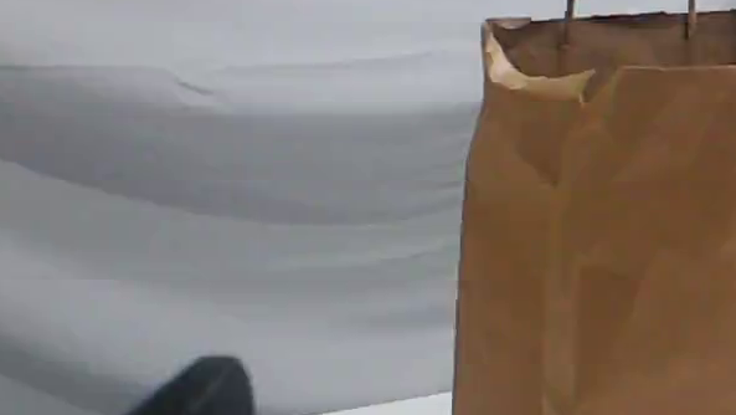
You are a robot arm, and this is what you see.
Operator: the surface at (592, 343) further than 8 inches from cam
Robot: Yes.
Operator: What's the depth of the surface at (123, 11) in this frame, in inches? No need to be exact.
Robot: The distance from the camera to the surface at (123, 11) is 46 inches.
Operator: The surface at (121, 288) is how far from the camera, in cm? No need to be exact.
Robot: The distance between the lens and the surface at (121, 288) is 126 centimeters.
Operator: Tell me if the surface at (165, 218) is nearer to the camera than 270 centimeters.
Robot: Yes.
